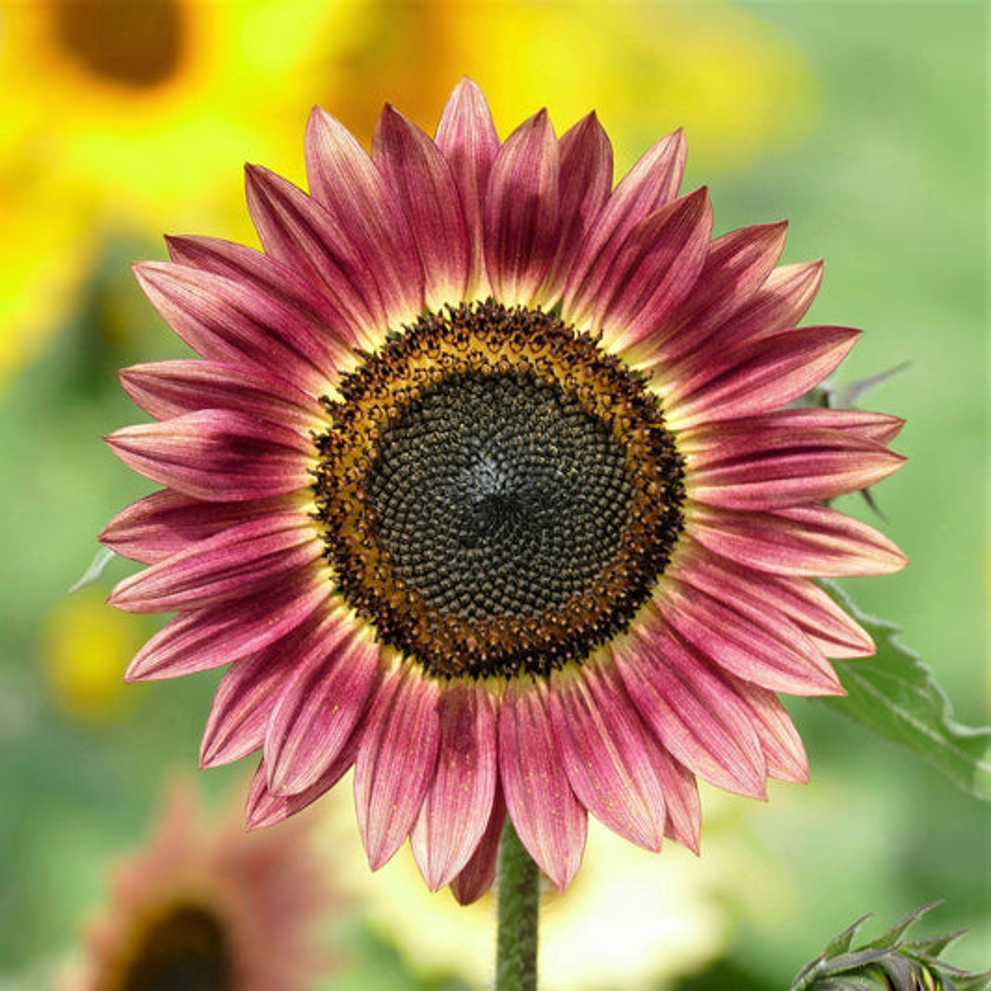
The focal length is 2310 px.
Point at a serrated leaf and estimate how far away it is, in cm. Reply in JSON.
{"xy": [910, 705], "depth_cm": 42.6}
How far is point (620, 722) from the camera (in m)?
0.42
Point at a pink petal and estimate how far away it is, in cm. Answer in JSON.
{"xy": [471, 168], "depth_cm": 40.5}
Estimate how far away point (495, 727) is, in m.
0.43
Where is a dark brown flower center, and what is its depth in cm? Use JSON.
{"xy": [495, 491], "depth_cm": 42.5}
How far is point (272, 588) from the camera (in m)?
0.42
